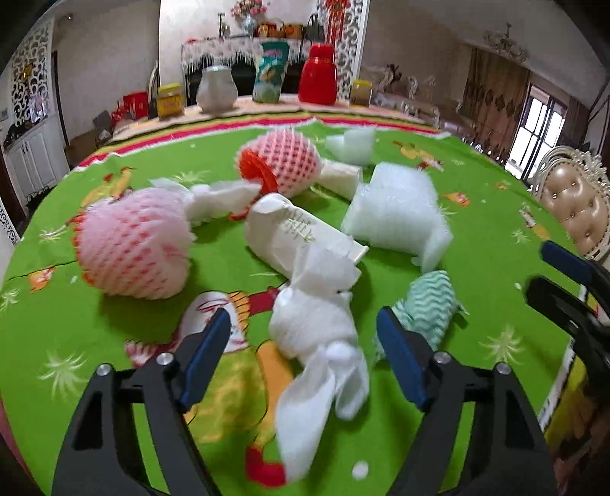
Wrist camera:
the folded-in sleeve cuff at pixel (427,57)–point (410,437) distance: Not found.
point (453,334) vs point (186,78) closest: Point (453,334).
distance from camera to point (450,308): 13.6 centimetres.
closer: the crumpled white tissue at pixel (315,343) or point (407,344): Point (407,344).
